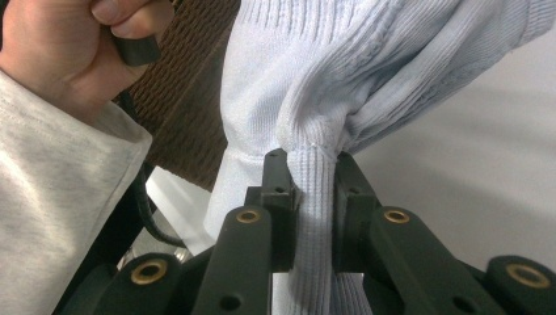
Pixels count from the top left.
### camera to the spot at pixel (387, 116) distance pls
Around 9.4 centimetres

### Tell me how far into the scene the garment seen at (314, 190) sits, measured from the camera.
Around 8.4 centimetres

### Tell me the distance between the camera and the spot at pixel (260, 143).
Around 12.8 centimetres

### In the actual world, the spot at pixel (519, 137) is how far from the garment seen at (314, 190)?
Around 19.1 centimetres

### The spot at pixel (286, 47): less than 24 centimetres from camera?
Yes

